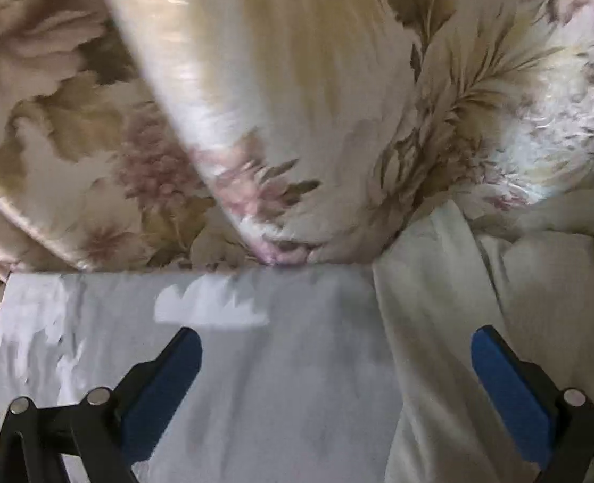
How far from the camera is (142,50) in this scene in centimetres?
9.8

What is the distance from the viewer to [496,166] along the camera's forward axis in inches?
10.26

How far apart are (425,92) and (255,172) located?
119mm

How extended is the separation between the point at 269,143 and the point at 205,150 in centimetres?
3.1

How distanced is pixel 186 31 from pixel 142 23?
21 mm

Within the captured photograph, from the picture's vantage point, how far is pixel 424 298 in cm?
16.2

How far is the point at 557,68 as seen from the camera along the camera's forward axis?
0.148 m

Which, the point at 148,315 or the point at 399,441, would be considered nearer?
the point at 399,441

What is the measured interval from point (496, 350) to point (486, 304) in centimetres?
7.9

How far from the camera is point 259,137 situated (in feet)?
0.394

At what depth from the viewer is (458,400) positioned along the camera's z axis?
0.370ft

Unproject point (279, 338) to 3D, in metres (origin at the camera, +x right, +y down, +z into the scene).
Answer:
(-0.010, 0.052, 0.171)

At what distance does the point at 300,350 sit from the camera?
16.6cm

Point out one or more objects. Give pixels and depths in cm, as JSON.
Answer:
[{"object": "pale beige jacket", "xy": [574, 324], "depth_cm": 13.0}, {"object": "grey printed bed sheet", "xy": [249, 393], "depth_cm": 15.9}, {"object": "floral curtain", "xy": [334, 68], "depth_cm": 10.9}]

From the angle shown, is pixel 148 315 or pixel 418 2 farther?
pixel 148 315

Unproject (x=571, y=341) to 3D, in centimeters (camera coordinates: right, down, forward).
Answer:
(14.7, 5.7, 12.6)

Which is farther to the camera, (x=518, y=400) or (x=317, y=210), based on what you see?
(x=317, y=210)

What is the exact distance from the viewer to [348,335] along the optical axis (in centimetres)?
16.3
